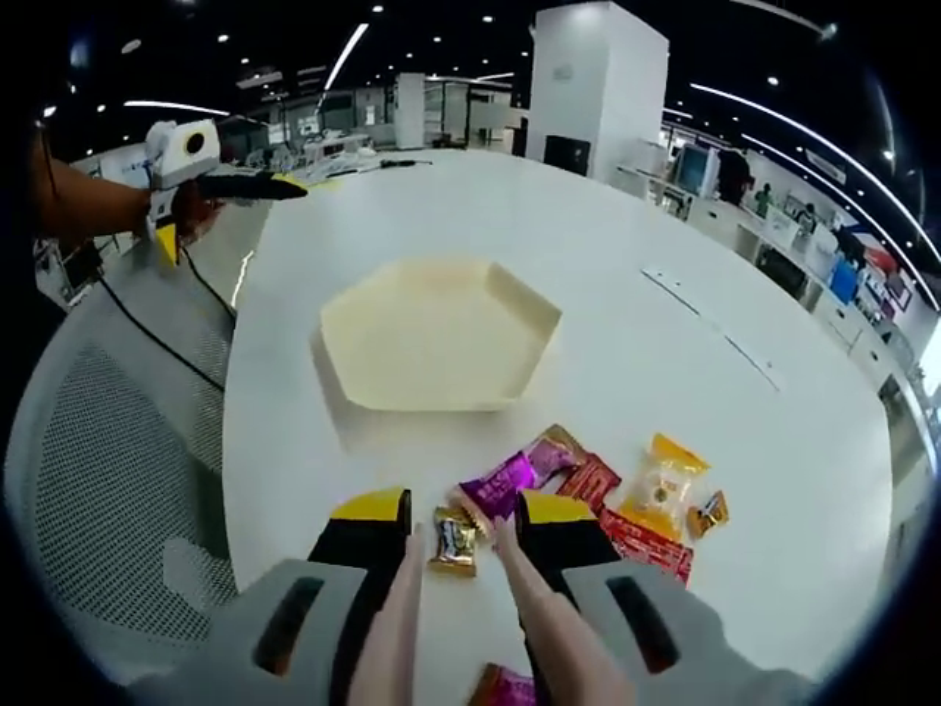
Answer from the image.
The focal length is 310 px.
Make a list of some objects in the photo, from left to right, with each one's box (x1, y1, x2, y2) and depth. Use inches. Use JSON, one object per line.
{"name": "beige hexagonal tray", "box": [321, 259, 562, 412], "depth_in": 11.2}
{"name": "gold candy wrapper", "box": [428, 507, 476, 577], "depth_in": 6.3}
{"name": "purple candy", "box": [459, 452, 537, 522], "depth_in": 6.8}
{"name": "black monitor", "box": [544, 135, 591, 176], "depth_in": 87.9}
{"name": "red snack packet", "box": [557, 453, 622, 515], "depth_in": 6.9}
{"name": "red snack packet", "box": [598, 507, 694, 585], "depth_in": 5.6}
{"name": "yellow snack packet", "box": [618, 434, 710, 541], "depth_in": 6.2}

